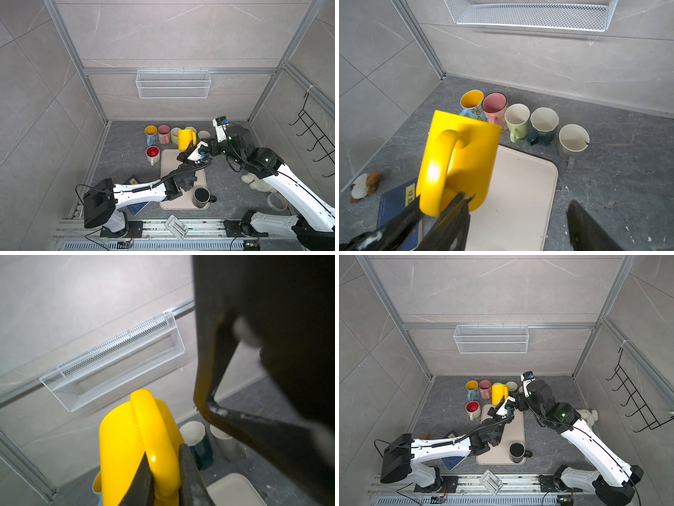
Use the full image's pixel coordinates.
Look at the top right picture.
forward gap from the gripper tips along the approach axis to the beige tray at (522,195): 226 mm
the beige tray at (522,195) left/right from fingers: 5 mm right
